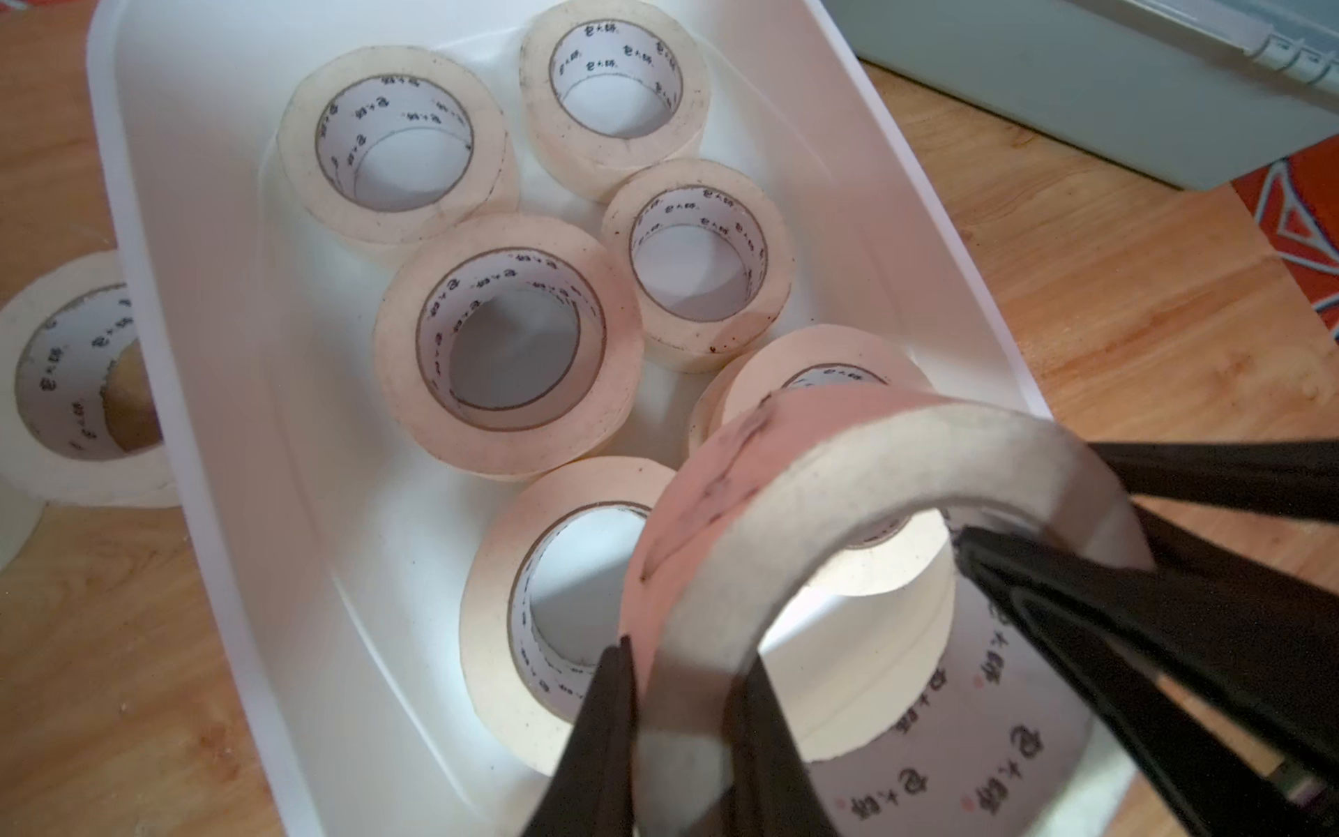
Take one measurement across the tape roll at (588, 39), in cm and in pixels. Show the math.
Physical size: about 11.6 cm
Opposite edges: (528, 131), (695, 44)
Size in the image = sqrt((695 - 528)^2 + (131 - 44)^2) = 188 px
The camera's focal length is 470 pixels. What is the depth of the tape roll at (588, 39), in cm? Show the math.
Distance from the camera = focal length * physical size / size in the image = 470 * 11.6 / 188 = 29.0 cm
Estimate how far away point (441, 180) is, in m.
0.28
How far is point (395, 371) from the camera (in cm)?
19.6
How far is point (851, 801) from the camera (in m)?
0.11
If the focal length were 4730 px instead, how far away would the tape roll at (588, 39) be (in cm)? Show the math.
Distance from the camera = focal length * physical size / size in the image = 4730 * 11.6 / 188 = 291.9 cm
